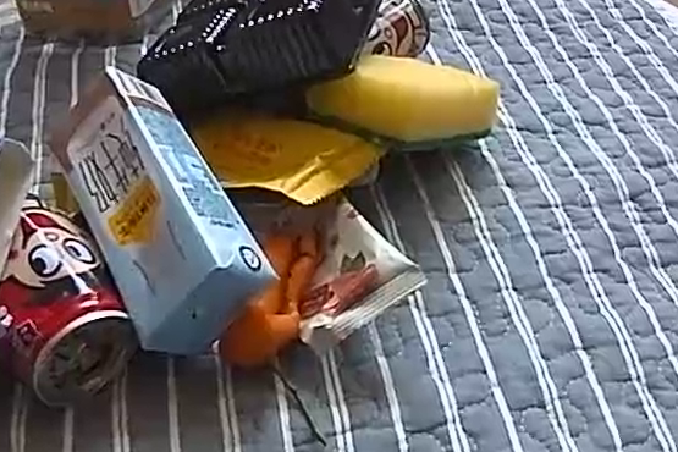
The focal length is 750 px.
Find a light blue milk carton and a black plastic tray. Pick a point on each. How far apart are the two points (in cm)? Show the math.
Light blue milk carton: pixel (161, 208), depth ~ 27.9 cm
Black plastic tray: pixel (271, 25), depth ~ 32.2 cm
Offset in the image plane ~ 10.0 cm
Depth offset = 32.2 - 27.9 = 4.3 cm
Distance = sqrt(offset in the image plane**2 + depth offset**2) = sqrt(10.0**2 + 4.3**2) = 10.9 cm
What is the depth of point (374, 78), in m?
0.32
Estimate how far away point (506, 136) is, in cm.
38.2
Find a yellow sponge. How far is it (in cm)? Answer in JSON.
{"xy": [420, 98], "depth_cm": 31.7}
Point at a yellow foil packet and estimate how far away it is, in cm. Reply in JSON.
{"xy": [286, 153], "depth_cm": 33.0}
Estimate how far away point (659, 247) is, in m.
0.33
